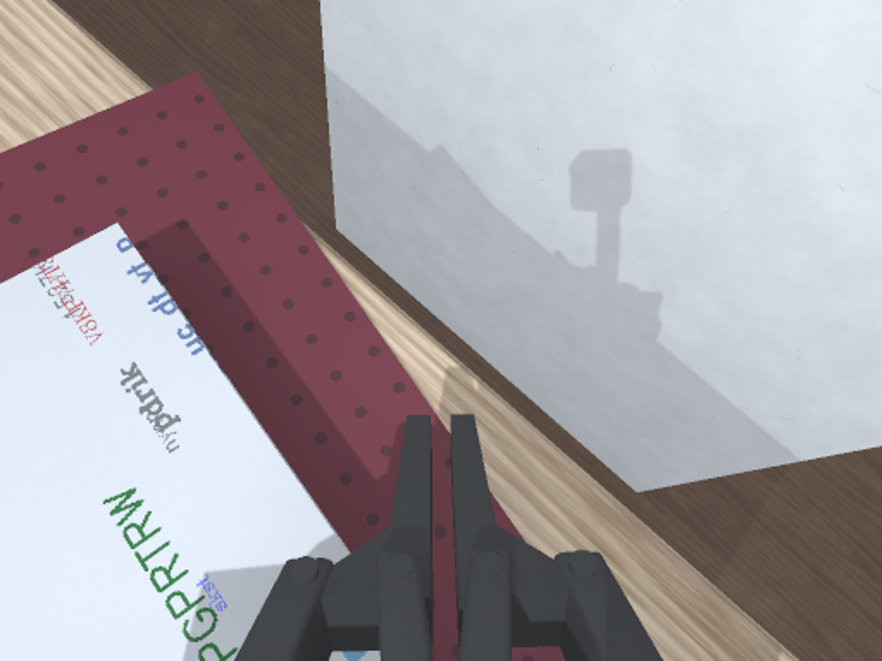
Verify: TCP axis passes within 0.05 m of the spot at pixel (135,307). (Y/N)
N
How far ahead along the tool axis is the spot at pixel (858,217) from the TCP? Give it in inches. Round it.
12
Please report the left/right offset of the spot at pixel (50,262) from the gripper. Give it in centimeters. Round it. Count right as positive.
-9
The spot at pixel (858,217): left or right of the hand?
right
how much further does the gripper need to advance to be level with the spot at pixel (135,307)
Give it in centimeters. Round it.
2
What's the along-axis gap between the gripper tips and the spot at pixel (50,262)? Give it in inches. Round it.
1
